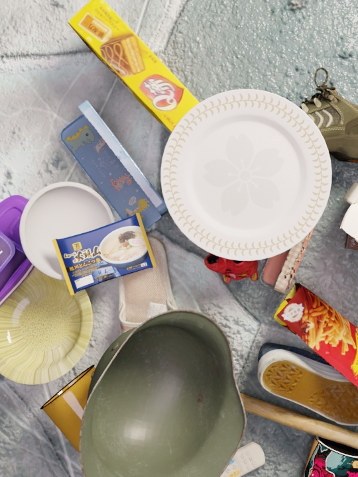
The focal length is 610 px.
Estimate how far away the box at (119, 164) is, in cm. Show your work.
Endpoints: (74, 120), (153, 224)
True size: about 20.1 cm
Size in the image = sqrt((153 - 74)^2 + (224 - 120)^2) = 131 px
Depth = focal length * true size / size in the image = 610 * 20.1 / 131 = 93.6 cm
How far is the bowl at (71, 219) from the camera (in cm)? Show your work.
Endpoints: (91, 188), (28, 259)
True size: about 14.7 cm
Size in the image = sqrt((91 - 28)^2 + (259 - 188)^2) = 95 px
Depth = focal length * true size / size in the image = 610 * 14.7 / 95 = 94.4 cm
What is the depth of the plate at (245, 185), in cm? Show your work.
Endpoints: (241, 88), (241, 261)
True size: about 24.7 cm
Size in the image = 261 - 88 = 173 px
Depth = focal length * true size / size in the image = 610 * 24.7 / 173 = 87.1 cm
